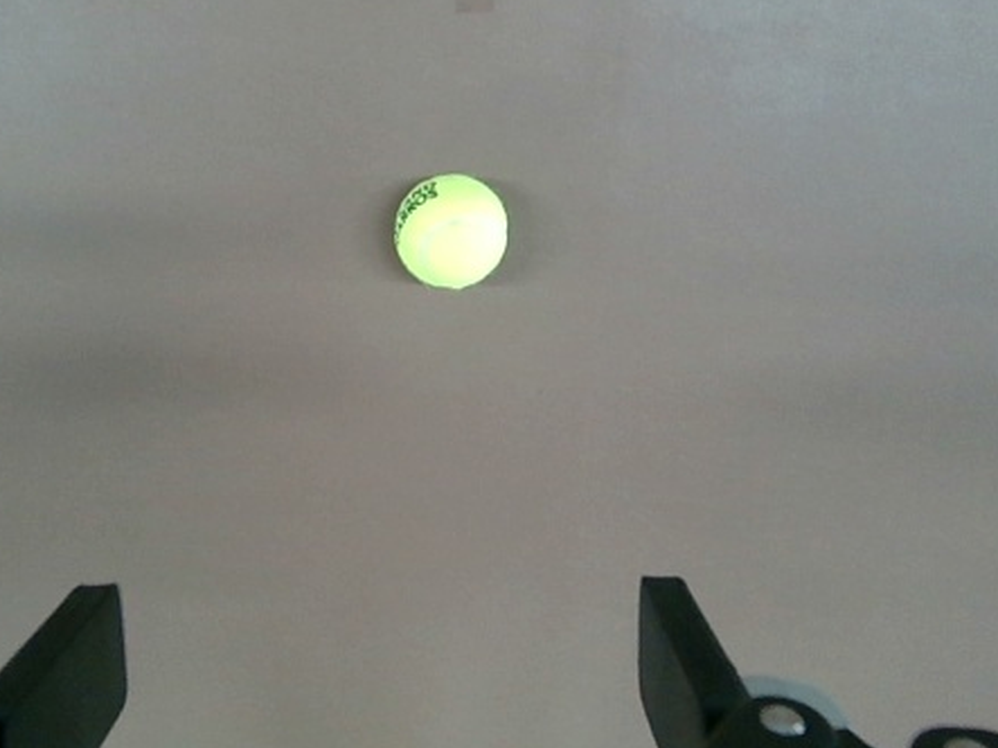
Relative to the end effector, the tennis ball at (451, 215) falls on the right.
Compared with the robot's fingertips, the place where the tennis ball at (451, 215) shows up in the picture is higher.
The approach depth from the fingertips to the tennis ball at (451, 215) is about 342 millimetres.
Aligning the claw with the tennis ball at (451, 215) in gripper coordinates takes 15 millimetres right and 64 millimetres up.
